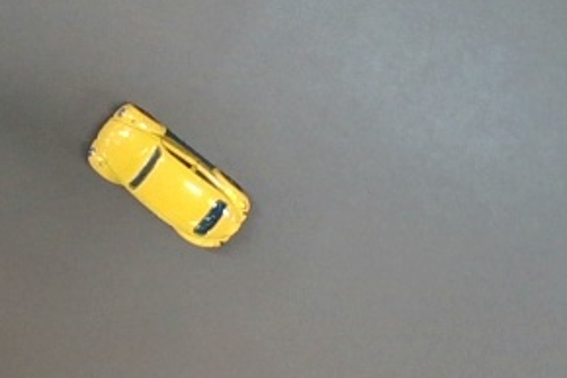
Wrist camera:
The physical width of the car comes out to 4.3 cm.
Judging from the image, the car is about 10.2 cm long.
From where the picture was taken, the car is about 44.3 cm away.
